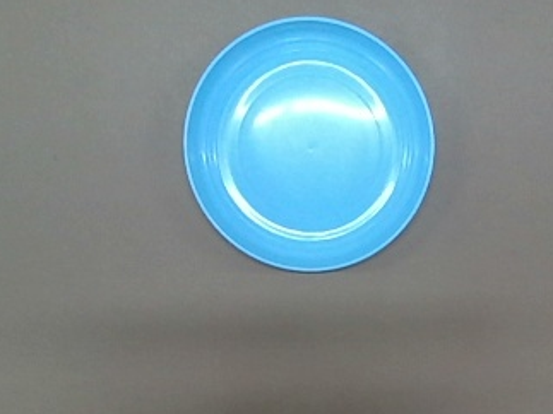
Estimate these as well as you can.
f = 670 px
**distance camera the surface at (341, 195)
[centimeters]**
55.1 cm from the camera.

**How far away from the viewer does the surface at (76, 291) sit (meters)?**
It's roughly 0.575 m from the lens.

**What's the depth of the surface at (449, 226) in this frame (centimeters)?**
It's roughly 55.5 cm from the lens.

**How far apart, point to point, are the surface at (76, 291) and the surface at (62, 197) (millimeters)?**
About 79 mm, straight-line.

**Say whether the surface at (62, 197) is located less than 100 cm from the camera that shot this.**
Yes

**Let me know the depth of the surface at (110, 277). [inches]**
It's roughly 22.5 in from the lens.

